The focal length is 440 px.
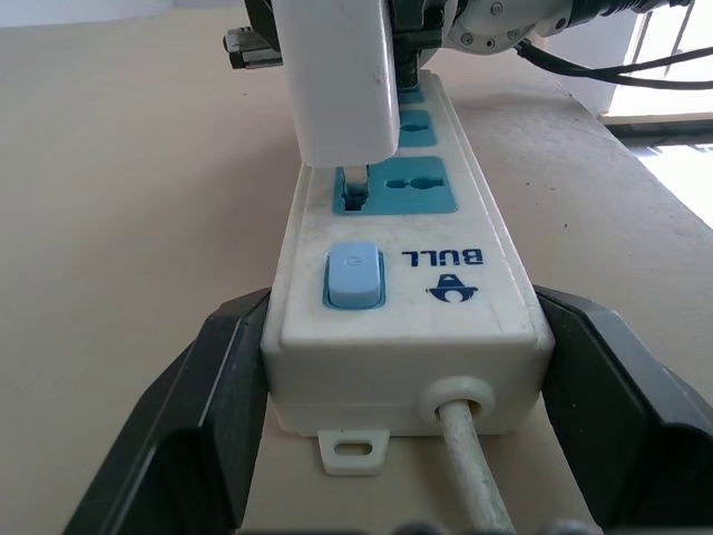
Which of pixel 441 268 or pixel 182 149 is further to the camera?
pixel 182 149

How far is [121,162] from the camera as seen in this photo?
232mm

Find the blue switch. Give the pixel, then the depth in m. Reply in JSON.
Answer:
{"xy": [354, 278], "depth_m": 0.091}

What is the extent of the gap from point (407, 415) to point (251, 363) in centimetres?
3.7

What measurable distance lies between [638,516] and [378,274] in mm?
59

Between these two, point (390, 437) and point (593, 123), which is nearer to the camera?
point (390, 437)

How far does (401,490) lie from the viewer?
3.72 inches

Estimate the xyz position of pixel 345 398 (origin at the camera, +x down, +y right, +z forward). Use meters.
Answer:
(0.027, -0.002, 0.092)

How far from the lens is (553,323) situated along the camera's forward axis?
0.085m

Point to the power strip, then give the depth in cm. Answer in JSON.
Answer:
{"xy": [407, 302], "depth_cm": 9.0}

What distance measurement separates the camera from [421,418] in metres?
0.094

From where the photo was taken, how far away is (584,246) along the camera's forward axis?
153 mm

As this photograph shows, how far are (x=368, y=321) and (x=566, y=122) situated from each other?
0.663 feet

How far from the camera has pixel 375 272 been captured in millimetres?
92

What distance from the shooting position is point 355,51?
0.081m

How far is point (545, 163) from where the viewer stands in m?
0.199

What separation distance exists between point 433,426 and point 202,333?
54 mm

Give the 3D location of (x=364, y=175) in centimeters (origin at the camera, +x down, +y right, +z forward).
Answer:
(-2.5, 0.2, 12.0)

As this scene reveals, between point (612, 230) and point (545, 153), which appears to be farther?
point (545, 153)
